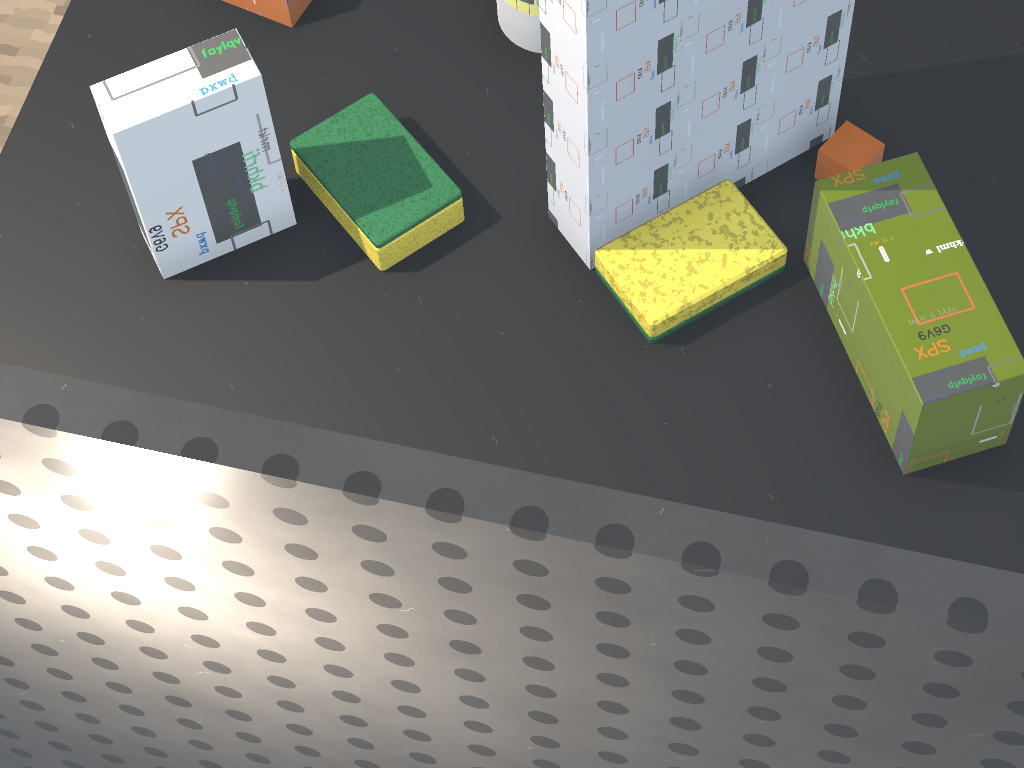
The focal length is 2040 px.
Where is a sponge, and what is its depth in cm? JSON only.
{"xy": [690, 260], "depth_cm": 132.4}
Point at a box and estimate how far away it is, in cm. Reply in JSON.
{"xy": [913, 313], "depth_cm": 122.0}
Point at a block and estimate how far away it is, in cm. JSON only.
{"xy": [847, 152], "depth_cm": 135.3}
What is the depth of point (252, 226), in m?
1.36
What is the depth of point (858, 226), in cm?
125.3
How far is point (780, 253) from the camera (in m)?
1.32
